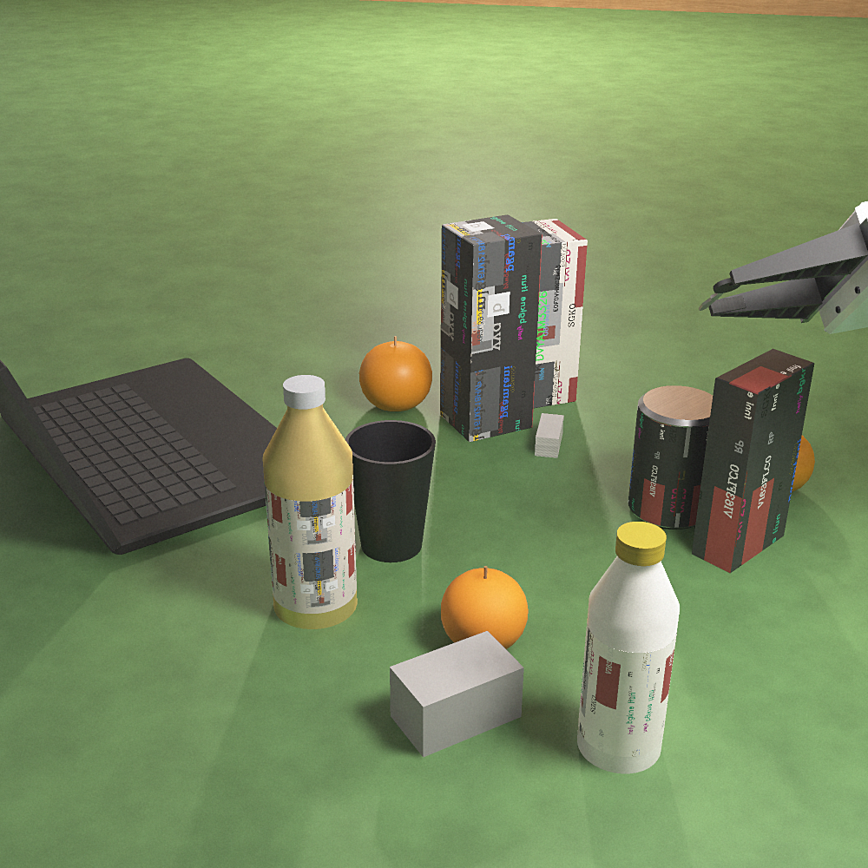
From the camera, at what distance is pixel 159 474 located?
1083mm

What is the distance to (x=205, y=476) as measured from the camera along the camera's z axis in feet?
3.541

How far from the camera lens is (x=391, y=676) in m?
0.797

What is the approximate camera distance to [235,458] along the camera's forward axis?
1112 mm

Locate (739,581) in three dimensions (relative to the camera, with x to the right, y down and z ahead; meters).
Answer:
(0.253, 0.123, 0.960)

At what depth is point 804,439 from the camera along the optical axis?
1.064 metres

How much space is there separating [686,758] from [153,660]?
39.3cm

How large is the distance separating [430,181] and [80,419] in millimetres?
968

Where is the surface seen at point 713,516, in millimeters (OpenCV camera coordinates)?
(232, 69, 962)

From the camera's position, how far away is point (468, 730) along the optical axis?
0.793 meters

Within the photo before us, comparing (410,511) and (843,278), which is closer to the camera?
(843,278)

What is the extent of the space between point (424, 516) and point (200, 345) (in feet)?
1.676

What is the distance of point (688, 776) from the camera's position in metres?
0.766

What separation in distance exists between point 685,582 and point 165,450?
507 millimetres

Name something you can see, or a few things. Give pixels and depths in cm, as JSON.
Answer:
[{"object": "bottle", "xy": [310, 512], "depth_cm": 85.0}, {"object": "block", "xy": [549, 435], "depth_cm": 113.7}]

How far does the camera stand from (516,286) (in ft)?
3.639

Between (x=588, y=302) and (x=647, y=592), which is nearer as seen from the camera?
(x=647, y=592)

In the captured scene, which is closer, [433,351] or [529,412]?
[529,412]
